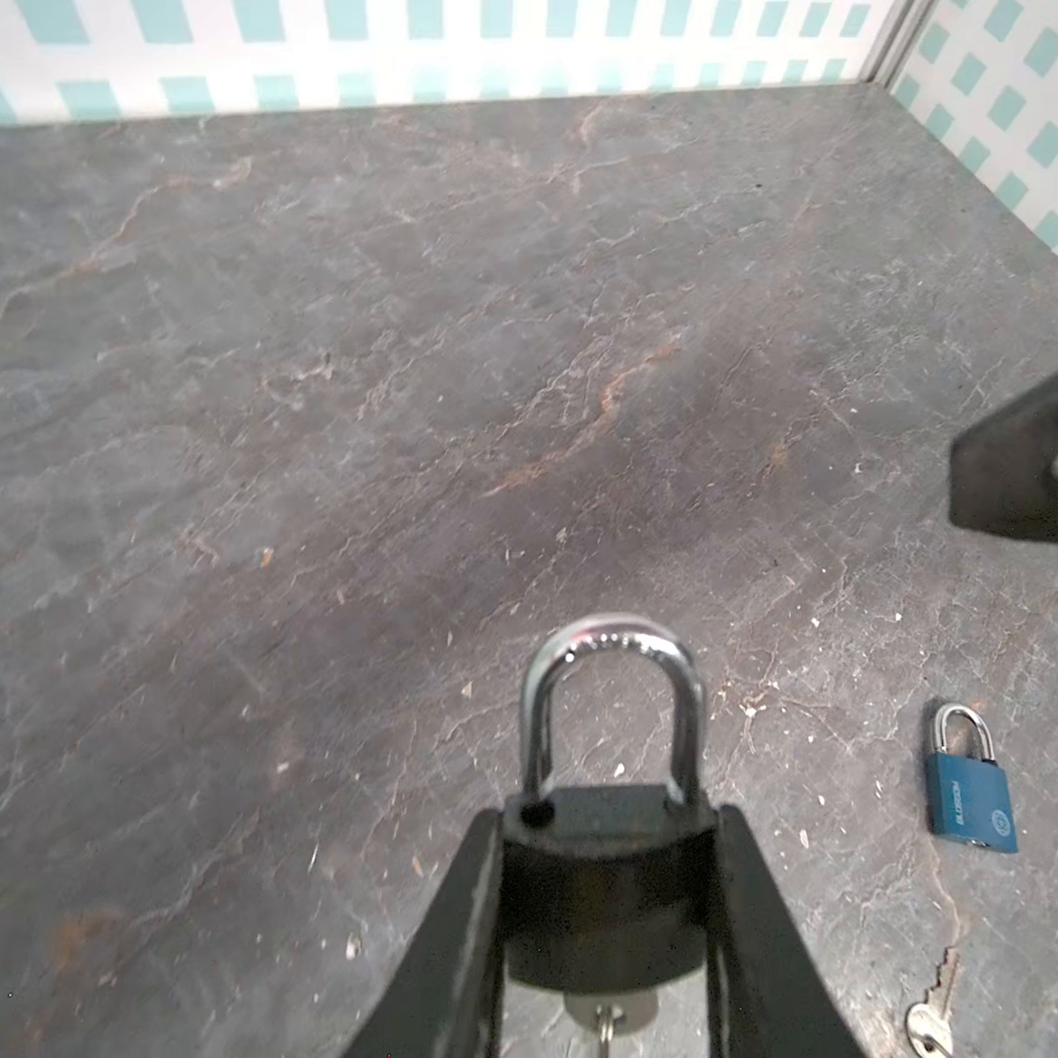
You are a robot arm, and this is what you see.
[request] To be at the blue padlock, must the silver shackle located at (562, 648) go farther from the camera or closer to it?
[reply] farther
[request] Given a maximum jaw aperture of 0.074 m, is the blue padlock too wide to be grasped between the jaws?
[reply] no
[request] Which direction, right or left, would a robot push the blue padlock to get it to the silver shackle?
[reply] left
